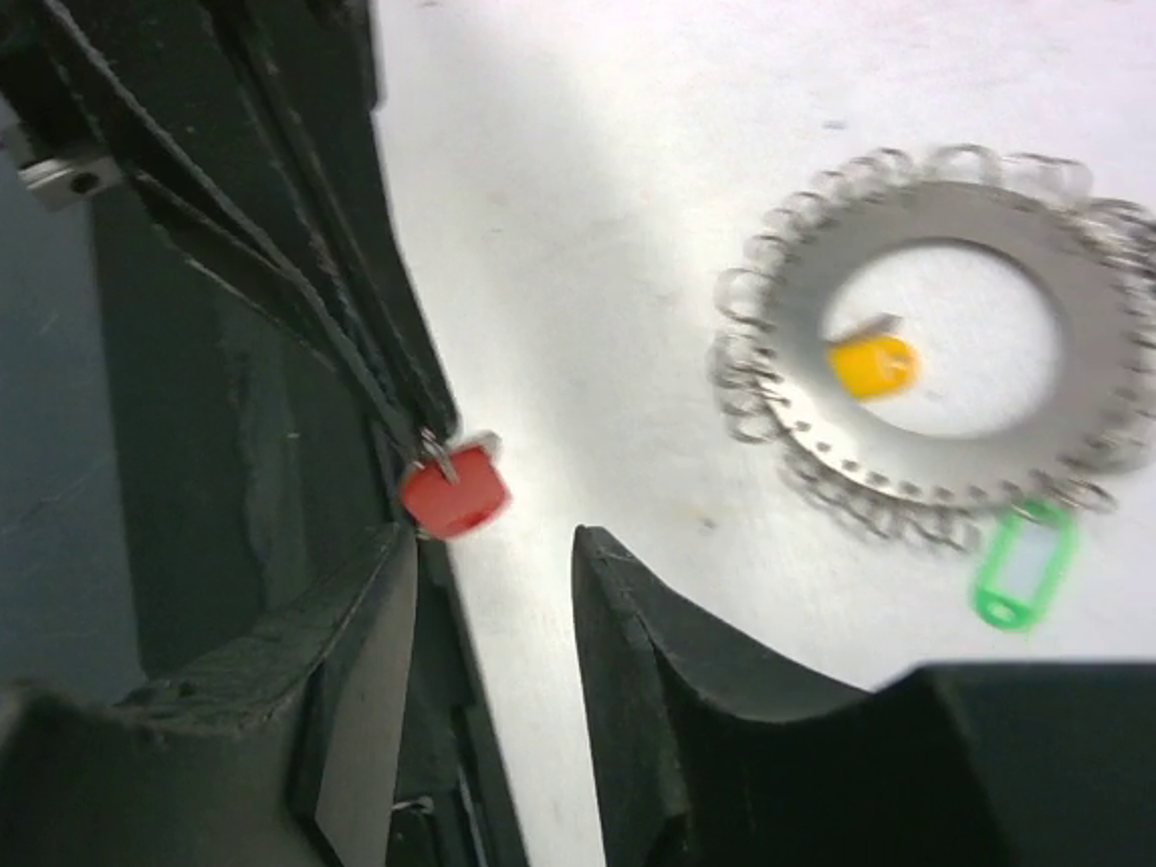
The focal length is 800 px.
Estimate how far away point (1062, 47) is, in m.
0.334
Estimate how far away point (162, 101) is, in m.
0.115
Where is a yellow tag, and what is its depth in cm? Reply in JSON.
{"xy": [872, 363], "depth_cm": 31.5}
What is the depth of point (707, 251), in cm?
35.1
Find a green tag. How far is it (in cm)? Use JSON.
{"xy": [1021, 567], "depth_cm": 28.5}
